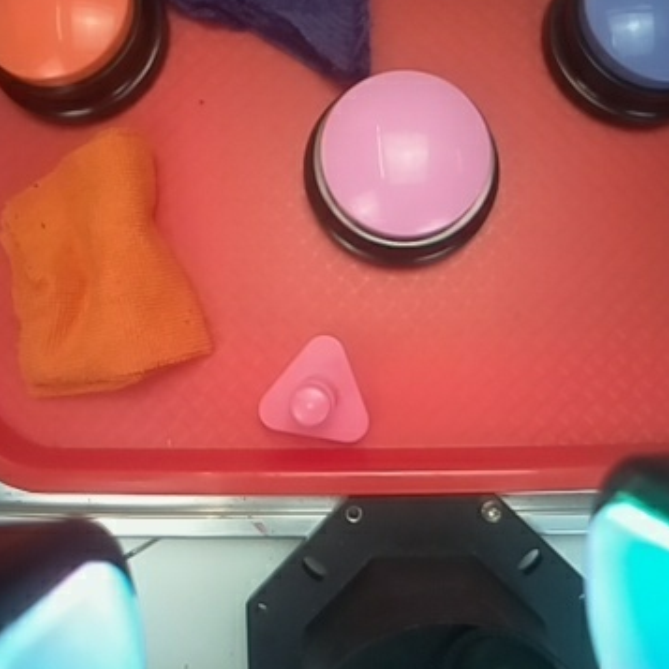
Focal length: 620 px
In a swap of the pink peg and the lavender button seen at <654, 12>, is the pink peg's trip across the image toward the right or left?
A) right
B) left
A)
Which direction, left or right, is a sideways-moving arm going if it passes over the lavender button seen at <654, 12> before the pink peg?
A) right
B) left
B)
